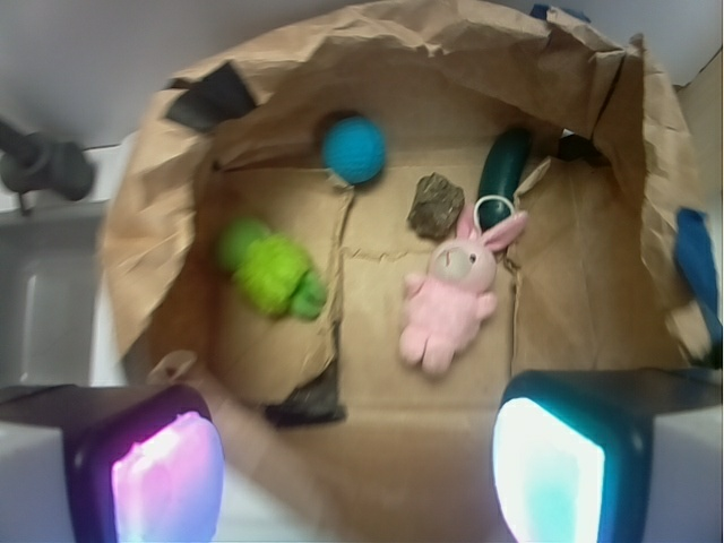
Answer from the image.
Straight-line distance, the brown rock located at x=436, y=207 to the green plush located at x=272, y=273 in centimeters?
10.5 cm
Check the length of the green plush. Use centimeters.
7.4 cm
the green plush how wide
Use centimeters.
4.5 cm
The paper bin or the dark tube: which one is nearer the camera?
the paper bin
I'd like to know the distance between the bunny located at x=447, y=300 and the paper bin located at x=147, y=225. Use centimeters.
15.1 cm
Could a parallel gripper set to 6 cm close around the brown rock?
yes
